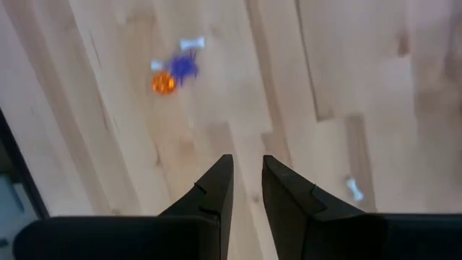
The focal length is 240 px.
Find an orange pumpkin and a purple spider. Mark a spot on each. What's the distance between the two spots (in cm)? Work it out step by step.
Orange pumpkin: pixel (164, 82), depth ~ 24.0 cm
Purple spider: pixel (183, 68), depth ~ 23.5 cm
Gap across the image ~ 2.5 cm
Depth gap = 24.0 - 23.5 = 0.5 cm
Straight-line distance = sqrt(gap across the image**2 + depth gap**2) = sqrt(2.5**2 + 0.5**2) = 2.5 cm
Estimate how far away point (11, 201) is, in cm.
31.9
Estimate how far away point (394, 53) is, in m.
0.206
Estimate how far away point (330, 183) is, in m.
0.244
